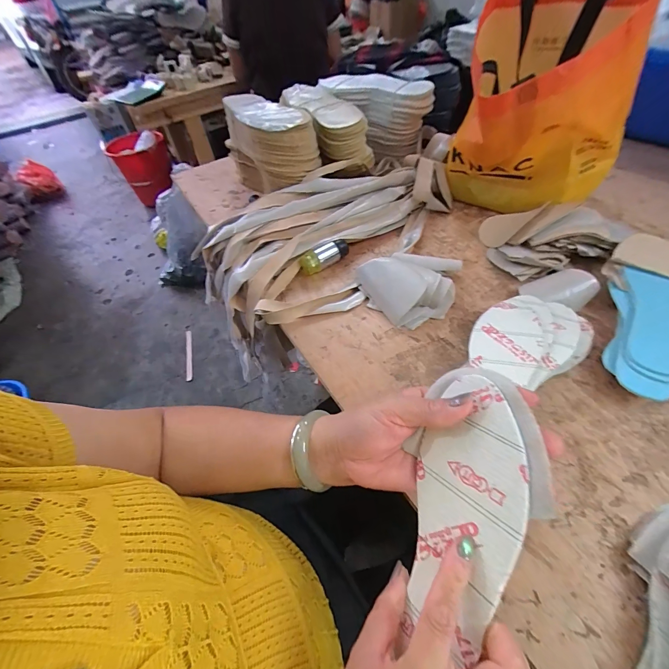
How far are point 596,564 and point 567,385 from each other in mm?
174

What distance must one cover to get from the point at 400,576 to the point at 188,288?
160.4 centimetres

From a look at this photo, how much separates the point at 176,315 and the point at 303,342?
125.7 centimetres

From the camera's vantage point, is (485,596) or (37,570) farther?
(485,596)

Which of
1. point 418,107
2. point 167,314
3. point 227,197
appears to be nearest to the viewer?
point 418,107

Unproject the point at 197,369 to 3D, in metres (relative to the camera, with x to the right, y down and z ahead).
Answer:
(-0.533, 0.134, 1.288)

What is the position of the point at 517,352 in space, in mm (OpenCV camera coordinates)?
(205, 20, 371)

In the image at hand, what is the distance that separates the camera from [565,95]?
0.405m

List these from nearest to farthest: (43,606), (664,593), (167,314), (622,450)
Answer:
1. (43,606)
2. (664,593)
3. (622,450)
4. (167,314)

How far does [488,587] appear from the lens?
19.5cm

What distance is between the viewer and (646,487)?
0.308m

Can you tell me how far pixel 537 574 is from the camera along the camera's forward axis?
276mm

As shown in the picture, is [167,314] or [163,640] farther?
[167,314]

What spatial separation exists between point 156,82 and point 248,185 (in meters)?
1.254

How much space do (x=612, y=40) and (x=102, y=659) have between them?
2.236ft

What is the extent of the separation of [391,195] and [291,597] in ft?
1.846

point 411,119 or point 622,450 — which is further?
point 411,119

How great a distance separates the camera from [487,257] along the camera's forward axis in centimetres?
52.3

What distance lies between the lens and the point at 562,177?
49.4 cm

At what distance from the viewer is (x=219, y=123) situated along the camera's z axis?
1920 mm

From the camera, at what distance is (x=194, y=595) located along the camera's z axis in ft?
0.686

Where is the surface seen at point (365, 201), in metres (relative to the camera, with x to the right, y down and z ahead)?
(0.053, -0.229, 0.570)

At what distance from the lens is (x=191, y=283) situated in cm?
157.6
